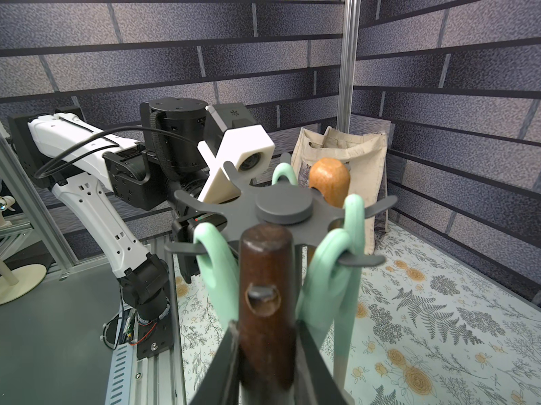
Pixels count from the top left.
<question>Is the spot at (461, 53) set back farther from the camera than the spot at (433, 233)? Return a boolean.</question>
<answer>False</answer>
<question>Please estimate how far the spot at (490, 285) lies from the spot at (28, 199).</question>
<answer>Looks like 44.8 inches.</answer>
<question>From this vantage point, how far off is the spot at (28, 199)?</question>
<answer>Roughly 21.4 inches from the viewpoint.</answer>
